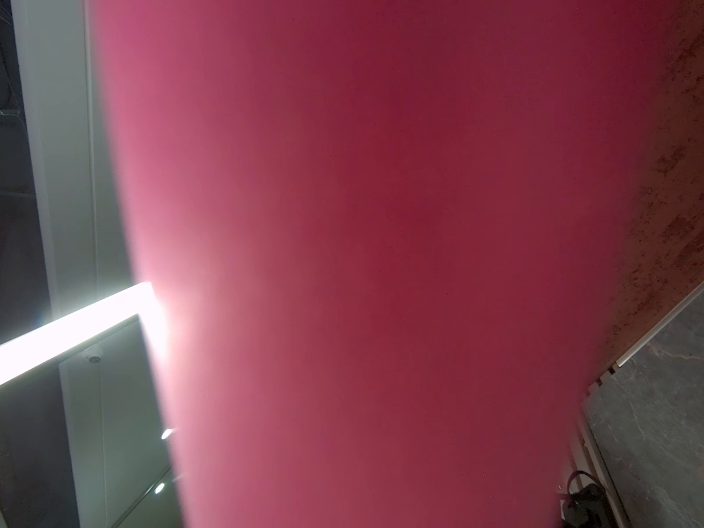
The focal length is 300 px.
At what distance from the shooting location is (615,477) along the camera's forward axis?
1.362ft

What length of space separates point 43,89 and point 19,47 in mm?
141

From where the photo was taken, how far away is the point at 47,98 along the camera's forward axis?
1261 mm

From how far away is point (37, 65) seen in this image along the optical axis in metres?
1.189

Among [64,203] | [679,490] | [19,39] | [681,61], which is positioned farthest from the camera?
[64,203]

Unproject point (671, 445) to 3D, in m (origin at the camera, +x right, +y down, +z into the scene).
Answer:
(0.394, 0.210, 0.370)

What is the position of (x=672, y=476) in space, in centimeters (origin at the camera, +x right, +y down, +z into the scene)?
(37.8, 23.4, 35.4)

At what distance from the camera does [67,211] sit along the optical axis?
1553mm

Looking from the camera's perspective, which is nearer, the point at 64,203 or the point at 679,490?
the point at 679,490

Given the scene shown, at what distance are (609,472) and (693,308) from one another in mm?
250

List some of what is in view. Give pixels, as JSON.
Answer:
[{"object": "paper", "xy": [369, 251]}]

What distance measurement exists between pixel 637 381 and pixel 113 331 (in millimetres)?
954

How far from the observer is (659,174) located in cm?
45.7

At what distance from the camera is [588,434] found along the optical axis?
0.491 m

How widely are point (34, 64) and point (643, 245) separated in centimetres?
203.3

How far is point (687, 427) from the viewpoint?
0.363 meters

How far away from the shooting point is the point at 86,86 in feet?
4.388

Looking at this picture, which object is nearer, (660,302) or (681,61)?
(681,61)
